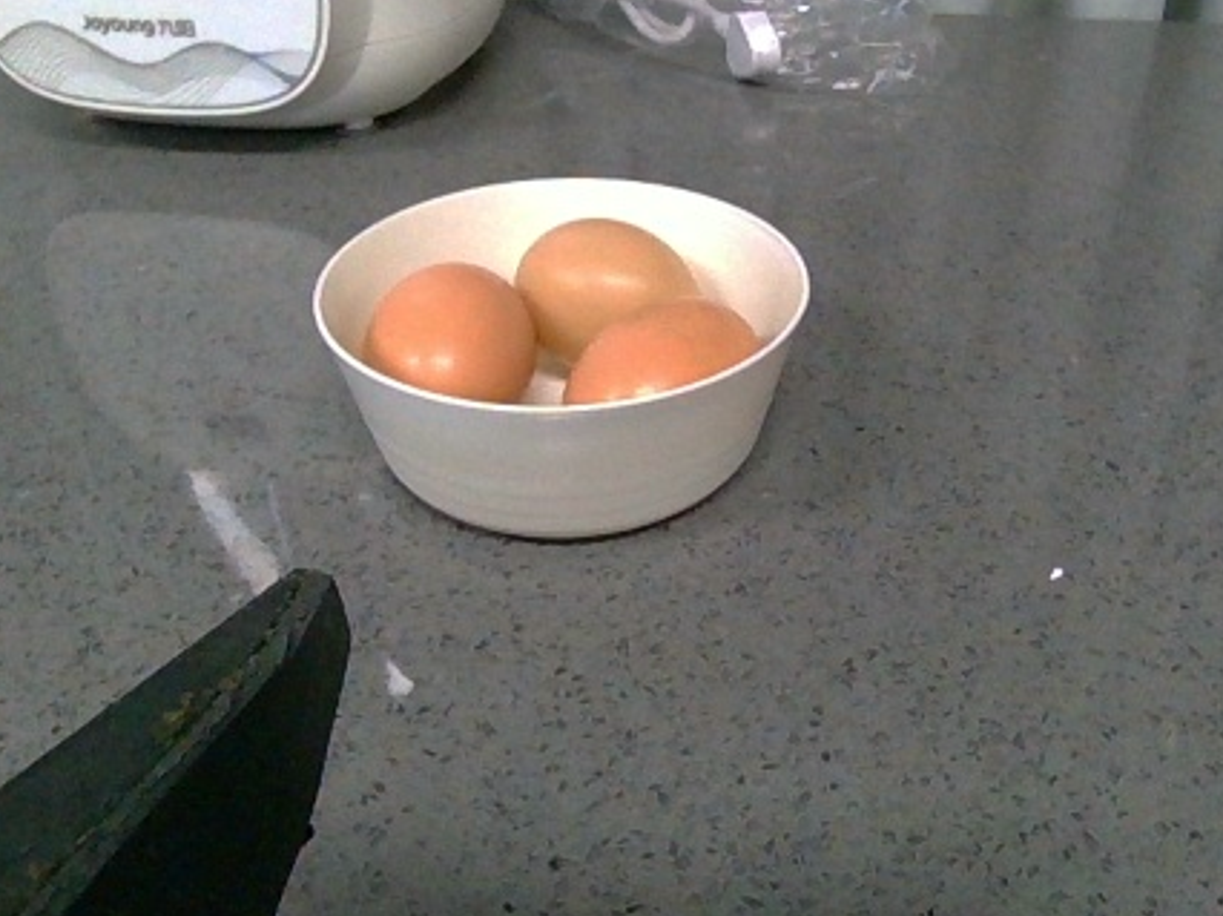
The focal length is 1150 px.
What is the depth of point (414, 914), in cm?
18.8
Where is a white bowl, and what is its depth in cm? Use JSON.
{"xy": [532, 466], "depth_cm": 24.2}
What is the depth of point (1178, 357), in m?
0.346
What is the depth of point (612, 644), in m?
0.240
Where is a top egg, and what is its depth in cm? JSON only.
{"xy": [595, 271], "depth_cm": 29.6}
